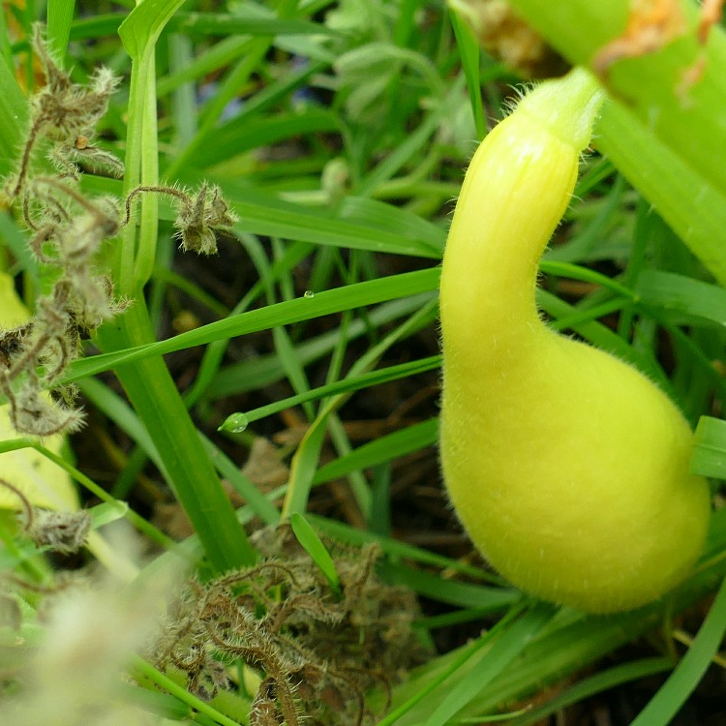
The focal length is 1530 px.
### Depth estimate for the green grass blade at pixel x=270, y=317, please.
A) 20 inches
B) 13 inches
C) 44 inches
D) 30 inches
B

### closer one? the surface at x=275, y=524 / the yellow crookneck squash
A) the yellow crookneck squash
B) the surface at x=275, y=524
A

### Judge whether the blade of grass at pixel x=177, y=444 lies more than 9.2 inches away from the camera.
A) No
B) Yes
B

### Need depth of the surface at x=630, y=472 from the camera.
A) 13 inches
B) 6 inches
A

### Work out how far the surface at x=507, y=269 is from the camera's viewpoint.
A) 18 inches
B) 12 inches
B

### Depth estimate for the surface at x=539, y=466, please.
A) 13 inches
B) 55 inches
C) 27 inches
A

